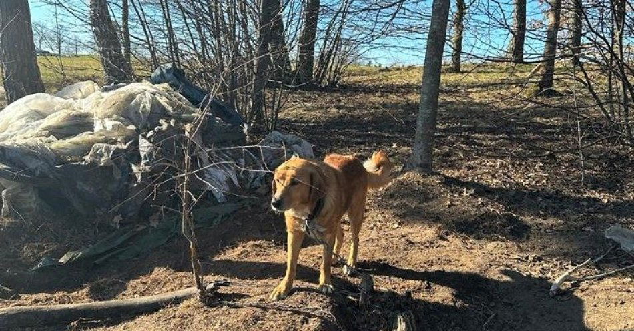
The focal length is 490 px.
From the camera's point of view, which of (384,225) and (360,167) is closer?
(360,167)

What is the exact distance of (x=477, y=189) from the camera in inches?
255

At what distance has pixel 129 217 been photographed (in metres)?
5.61

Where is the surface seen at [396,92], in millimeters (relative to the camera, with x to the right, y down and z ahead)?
(1910, -1750, 11719)

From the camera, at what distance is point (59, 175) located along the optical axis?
17.9 ft

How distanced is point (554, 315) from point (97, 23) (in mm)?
7704

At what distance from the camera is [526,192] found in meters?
6.44

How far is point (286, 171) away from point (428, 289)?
5.97ft

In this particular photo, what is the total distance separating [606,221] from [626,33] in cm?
222

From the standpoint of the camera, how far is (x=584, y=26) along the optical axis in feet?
18.7

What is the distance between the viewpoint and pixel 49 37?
341 inches

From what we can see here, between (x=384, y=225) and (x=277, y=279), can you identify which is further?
(x=384, y=225)

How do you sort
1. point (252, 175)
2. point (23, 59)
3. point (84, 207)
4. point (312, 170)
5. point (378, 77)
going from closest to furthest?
point (312, 170) < point (84, 207) < point (252, 175) < point (23, 59) < point (378, 77)

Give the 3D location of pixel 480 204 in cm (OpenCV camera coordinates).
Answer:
(203, 49, 609)

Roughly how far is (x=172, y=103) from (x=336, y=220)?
3.57 m

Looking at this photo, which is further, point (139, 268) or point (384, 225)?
point (384, 225)

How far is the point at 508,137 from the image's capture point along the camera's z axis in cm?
830

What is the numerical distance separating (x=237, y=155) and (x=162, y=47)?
263cm

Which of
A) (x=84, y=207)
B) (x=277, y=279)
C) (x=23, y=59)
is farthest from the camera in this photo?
(x=23, y=59)

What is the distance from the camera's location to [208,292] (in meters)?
3.95

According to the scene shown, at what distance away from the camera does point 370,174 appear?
510 cm

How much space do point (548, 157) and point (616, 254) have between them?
265 centimetres

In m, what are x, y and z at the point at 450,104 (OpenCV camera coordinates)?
(2.87, -1.31, 10.48)
